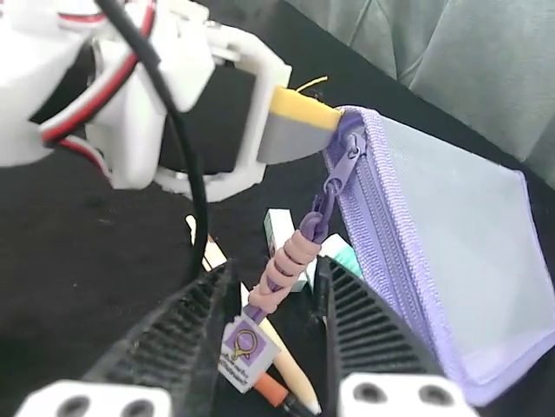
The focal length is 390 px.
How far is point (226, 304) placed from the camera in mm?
118

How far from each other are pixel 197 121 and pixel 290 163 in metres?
0.24

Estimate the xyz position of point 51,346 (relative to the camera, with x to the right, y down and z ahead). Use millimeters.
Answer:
(-114, 73, 203)

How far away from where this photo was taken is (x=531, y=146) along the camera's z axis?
0.49m

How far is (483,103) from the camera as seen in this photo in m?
0.49

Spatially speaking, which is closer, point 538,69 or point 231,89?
point 231,89

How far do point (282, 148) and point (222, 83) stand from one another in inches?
1.17

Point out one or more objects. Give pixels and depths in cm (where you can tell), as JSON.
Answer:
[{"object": "purple tag", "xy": [241, 351]}, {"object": "white-and-green glue stick", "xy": [279, 228], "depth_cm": 27.4}]

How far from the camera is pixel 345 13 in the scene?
1.828 feet

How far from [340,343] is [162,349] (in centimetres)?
4.0

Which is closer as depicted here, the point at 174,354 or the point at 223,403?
the point at 174,354

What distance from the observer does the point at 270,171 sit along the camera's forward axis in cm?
32.9

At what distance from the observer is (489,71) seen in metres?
0.47

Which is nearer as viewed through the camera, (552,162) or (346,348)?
(346,348)

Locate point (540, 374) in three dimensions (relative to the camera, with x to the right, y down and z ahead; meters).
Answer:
(0.177, 0.112, 0.259)

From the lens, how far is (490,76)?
0.47 m

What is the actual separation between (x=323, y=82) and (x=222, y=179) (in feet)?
1.17

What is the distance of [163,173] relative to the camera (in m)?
0.11
